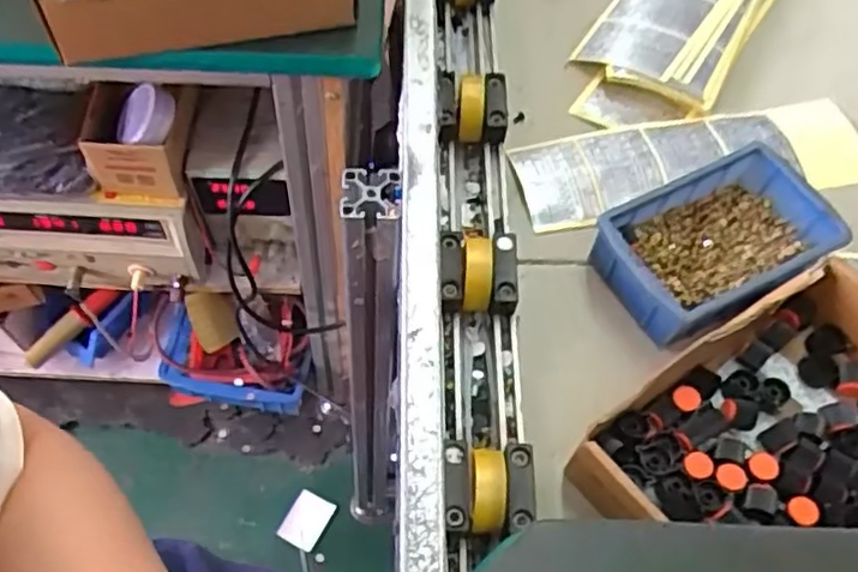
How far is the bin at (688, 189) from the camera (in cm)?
50.7
